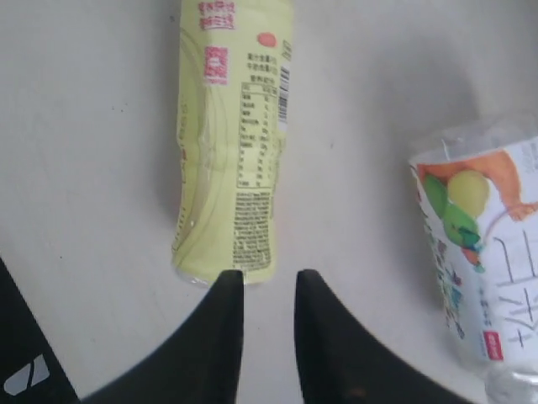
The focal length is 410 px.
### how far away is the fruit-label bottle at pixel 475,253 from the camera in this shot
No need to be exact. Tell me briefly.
Roughly 9 inches.

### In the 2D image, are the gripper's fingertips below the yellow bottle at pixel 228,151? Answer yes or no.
Yes.

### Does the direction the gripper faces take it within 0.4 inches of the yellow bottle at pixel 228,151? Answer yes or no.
No.

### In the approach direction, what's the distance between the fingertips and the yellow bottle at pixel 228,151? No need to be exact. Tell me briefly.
4 inches or so.

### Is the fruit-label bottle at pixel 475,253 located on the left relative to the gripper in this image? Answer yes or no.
No.

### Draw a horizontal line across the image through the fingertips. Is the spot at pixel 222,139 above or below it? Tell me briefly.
In the image, the spot at pixel 222,139 is above the fingertips.

